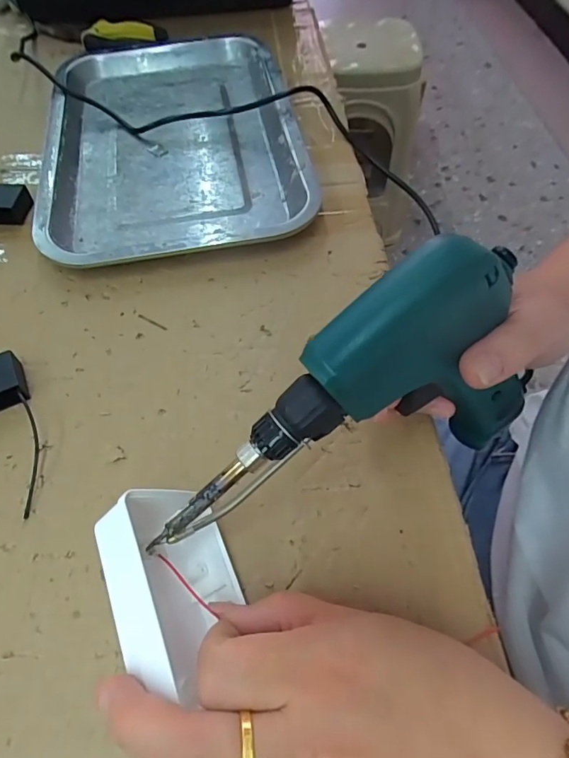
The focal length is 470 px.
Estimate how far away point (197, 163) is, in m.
0.394
